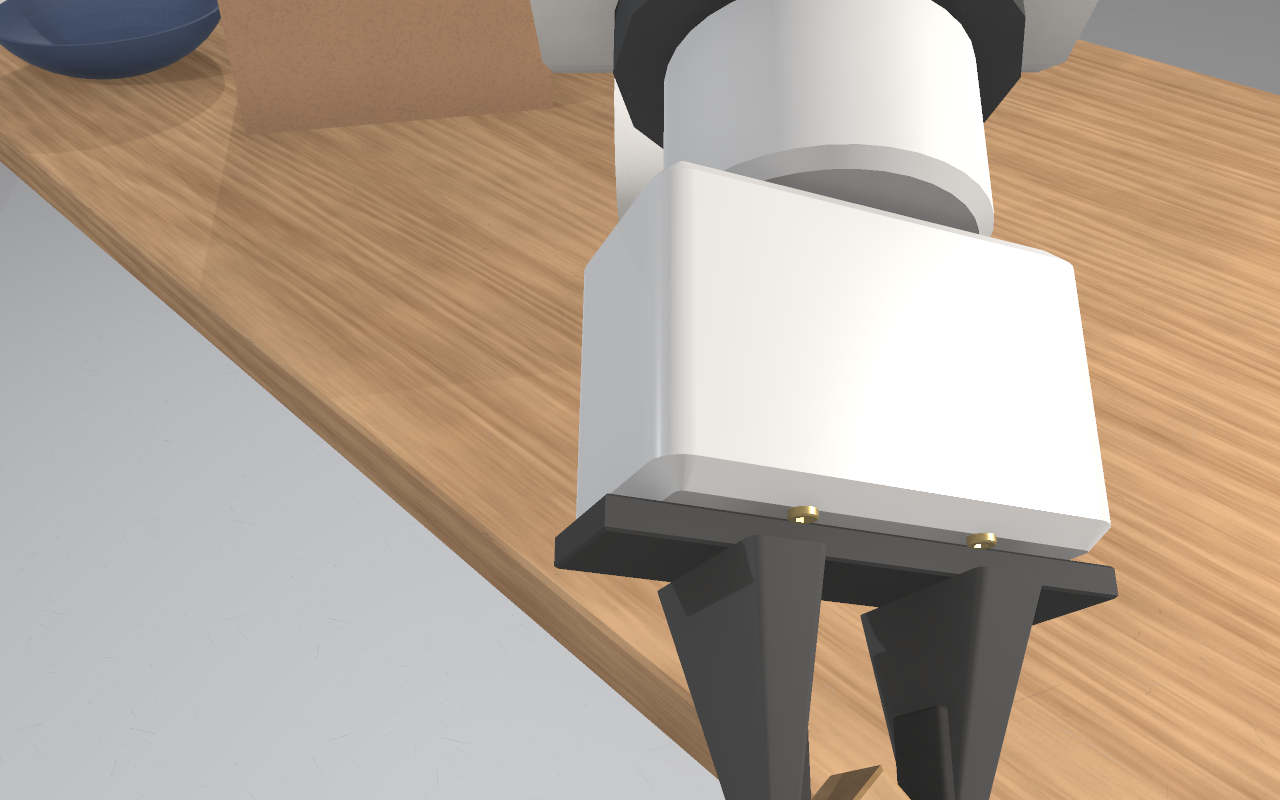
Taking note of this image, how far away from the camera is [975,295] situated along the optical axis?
0.727 feet

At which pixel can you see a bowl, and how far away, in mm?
(105, 27), 950 mm

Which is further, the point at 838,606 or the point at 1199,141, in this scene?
the point at 1199,141

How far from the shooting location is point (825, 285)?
0.687 ft

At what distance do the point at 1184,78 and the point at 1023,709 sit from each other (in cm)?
60.6

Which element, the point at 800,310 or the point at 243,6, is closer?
the point at 800,310

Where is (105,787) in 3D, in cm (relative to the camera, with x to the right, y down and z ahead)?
(-57.0, 41.3, 132.7)

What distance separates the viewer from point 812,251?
211mm

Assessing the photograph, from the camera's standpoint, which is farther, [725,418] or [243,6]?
[243,6]

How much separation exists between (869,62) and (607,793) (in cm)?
119.2

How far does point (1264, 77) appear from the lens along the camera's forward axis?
2.916 meters

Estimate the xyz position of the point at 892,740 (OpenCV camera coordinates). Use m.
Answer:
(0.044, 0.060, 0.218)

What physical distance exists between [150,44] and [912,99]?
0.757 m

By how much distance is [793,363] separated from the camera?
0.658 feet

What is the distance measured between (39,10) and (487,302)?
534 millimetres

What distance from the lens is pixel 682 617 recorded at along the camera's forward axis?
211 millimetres

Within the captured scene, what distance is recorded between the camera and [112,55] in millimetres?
840

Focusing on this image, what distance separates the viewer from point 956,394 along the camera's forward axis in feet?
0.694
